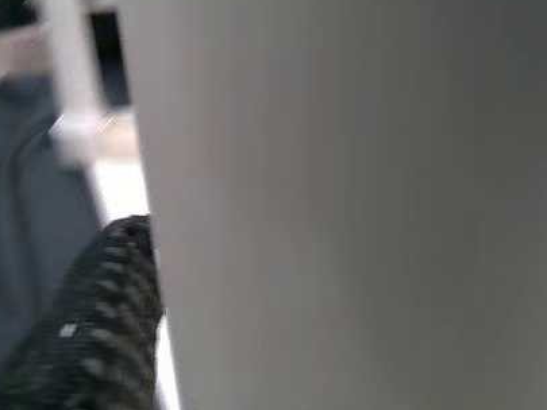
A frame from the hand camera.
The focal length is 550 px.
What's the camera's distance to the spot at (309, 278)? 6.5 centimetres
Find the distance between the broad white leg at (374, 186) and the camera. 5.9 centimetres
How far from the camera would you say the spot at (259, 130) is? 6.0 centimetres
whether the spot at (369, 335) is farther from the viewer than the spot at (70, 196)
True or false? false
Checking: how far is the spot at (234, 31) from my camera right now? 5.7 centimetres
